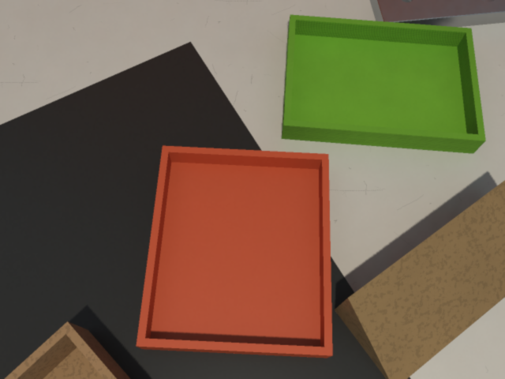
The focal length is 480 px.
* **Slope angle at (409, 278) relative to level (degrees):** 36 deg
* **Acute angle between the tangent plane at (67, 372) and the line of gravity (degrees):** 90 deg
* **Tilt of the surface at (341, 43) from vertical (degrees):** 90 deg
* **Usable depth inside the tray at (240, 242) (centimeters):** 1.6 cm
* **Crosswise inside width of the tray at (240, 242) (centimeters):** 10.7 cm
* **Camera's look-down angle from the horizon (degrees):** 67 deg
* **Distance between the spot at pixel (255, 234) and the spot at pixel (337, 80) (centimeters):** 14.5 cm
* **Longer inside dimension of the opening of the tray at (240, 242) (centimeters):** 12.5 cm
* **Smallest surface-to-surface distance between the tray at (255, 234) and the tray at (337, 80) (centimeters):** 2.1 cm
